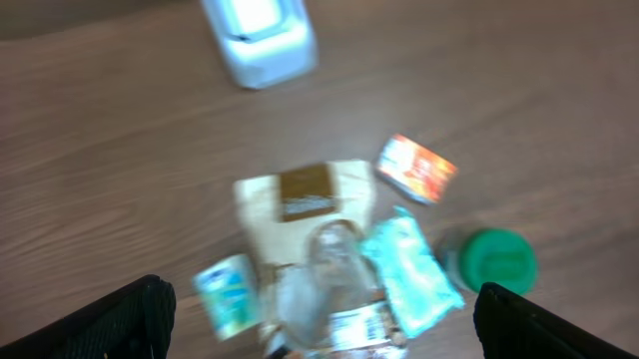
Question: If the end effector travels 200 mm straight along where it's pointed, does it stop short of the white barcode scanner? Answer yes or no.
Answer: yes

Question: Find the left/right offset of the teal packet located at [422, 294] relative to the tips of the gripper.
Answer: right: 110 mm

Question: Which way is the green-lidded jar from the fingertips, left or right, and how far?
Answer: right: 156 mm

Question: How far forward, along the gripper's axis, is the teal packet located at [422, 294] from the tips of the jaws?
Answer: 187 mm

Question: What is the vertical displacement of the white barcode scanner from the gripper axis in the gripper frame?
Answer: up: 65 mm

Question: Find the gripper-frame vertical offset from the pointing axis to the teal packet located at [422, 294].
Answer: down: 191 mm

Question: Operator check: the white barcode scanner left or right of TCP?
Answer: left

